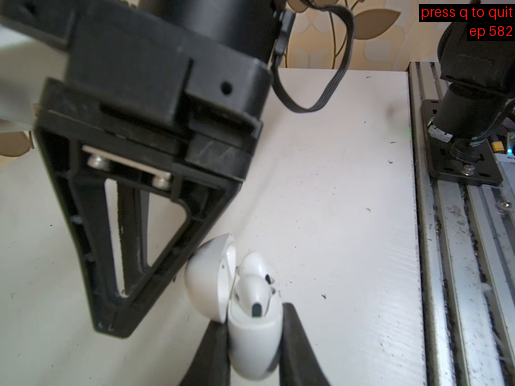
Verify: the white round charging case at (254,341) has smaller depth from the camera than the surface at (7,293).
Yes.

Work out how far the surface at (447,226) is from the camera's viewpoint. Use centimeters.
23.4

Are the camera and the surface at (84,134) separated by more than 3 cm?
Yes.

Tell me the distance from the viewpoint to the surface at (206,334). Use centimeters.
7.5

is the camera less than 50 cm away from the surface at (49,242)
Yes.

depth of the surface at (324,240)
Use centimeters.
23.9

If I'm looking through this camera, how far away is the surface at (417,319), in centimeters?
18.2

